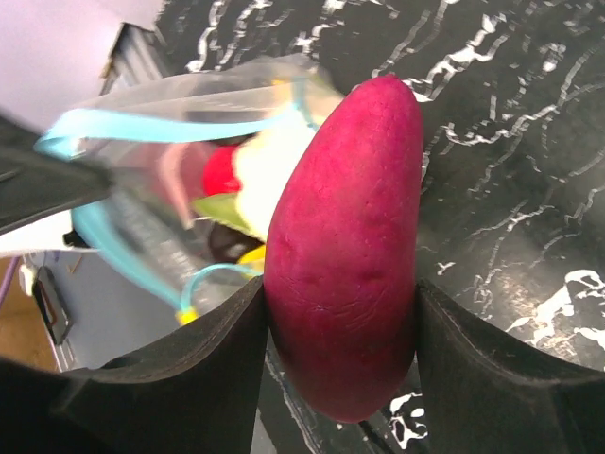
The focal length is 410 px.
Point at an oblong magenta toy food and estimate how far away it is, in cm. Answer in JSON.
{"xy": [342, 229], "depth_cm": 11.4}
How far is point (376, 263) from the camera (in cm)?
11.5
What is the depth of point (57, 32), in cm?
54.1
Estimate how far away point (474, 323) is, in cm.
9.8
